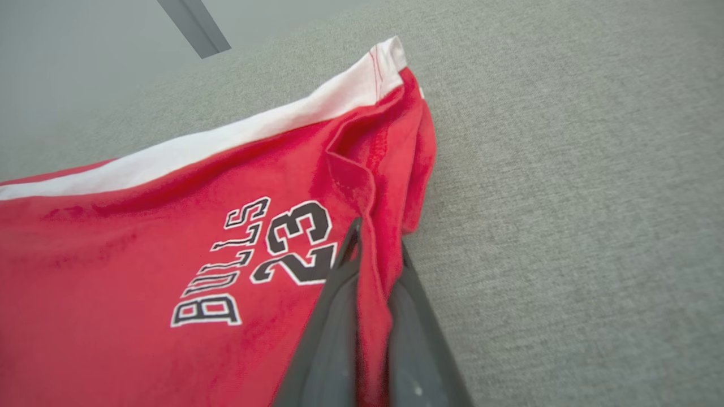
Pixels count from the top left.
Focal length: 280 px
**Work out how far the point at column 422, row 121 is from the camera's viewpoint.**
4.8 inches or so.

**the depth at the point at column 594, row 235?**
I'd estimate 4.1 inches.

**Of the two, the point at column 198, row 105 and the point at column 385, row 92, which one is farther back?**
Probably the point at column 198, row 105.

**I want the one farther from the camera, the point at column 636, row 366 or the point at column 261, row 108.**
It would be the point at column 261, row 108.

**Please tell me the depth of the point at column 409, row 275 as seen from the camera.**
2.9 inches or so.

**Please compute the straight-line distance between the point at column 385, row 92 and the point at column 409, row 275.**
Roughly 3.5 inches in a straight line.

**How far is it from the point at column 594, row 235 over to the point at column 636, row 366?**
Looks like 1.8 inches.

